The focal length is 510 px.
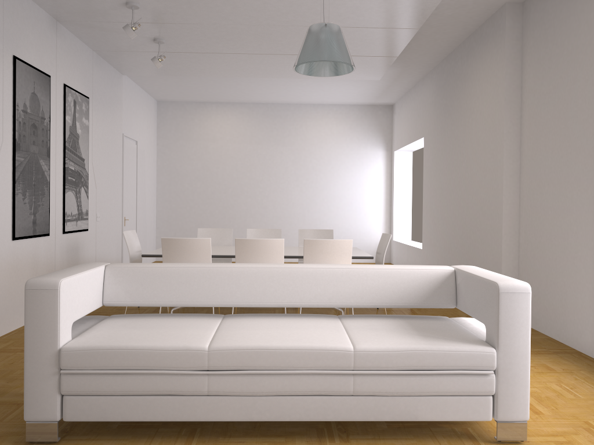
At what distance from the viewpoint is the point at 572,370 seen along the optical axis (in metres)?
3.95

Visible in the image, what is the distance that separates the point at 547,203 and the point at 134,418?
4238 millimetres

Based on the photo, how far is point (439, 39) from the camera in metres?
6.91

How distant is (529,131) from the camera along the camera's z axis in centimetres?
545

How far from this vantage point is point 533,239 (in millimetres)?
5319

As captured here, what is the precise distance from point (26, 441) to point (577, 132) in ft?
15.5

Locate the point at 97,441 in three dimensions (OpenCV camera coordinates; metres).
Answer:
(-1.04, 1.20, 2.68)

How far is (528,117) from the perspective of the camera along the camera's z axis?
5.47 meters

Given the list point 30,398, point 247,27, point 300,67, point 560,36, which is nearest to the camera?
point 30,398

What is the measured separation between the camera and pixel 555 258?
4899 millimetres

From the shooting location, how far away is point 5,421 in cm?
291

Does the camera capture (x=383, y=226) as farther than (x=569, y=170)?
Yes

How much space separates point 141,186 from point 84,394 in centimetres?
782

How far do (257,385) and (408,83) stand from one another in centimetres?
780

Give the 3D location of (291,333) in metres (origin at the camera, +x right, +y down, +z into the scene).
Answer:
(-0.03, 0.68, 2.87)

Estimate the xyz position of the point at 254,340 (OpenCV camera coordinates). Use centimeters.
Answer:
(-22, 68, 271)

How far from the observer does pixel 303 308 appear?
6.23 m

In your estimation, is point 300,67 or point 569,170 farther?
point 569,170

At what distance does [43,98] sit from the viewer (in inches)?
217

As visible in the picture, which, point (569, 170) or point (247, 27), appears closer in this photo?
point (569, 170)

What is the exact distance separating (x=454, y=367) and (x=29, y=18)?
5.19 metres

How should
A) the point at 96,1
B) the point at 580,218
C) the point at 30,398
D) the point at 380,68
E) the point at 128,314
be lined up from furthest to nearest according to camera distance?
the point at 380,68 → the point at 96,1 → the point at 580,218 → the point at 128,314 → the point at 30,398

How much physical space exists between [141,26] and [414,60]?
4086 mm
